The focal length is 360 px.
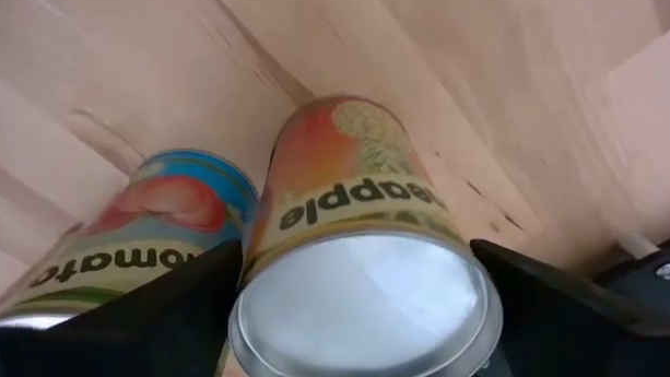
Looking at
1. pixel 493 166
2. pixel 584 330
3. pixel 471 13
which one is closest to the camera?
pixel 584 330

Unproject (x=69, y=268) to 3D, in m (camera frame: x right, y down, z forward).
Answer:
(-0.078, 0.023, 0.100)

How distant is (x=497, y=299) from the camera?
9.0cm

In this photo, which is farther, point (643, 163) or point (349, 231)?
point (643, 163)

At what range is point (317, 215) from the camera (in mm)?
82

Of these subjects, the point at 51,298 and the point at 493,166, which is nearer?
the point at 51,298

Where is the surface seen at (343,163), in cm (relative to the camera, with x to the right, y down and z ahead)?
(0.2, -0.7, 10.0)

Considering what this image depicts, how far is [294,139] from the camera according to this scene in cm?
13.1

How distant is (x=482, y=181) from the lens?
179mm

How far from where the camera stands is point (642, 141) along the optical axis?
0.564ft

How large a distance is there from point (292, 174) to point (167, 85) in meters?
0.08

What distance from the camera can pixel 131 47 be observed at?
0.14 m

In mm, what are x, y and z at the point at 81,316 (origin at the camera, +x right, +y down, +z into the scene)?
(-44, 22, 60)

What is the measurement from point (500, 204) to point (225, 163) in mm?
140

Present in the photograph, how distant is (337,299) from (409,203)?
0.03 metres

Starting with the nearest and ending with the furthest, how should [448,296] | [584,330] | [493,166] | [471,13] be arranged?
[584,330] < [448,296] < [471,13] < [493,166]

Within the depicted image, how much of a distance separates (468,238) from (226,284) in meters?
0.15

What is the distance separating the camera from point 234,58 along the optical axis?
14.5 centimetres

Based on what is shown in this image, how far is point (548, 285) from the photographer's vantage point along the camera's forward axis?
0.243ft

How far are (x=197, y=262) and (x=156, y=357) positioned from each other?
0.03m

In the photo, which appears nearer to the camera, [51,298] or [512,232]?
[51,298]

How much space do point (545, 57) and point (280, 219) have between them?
0.445 feet

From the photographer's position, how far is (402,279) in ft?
0.28
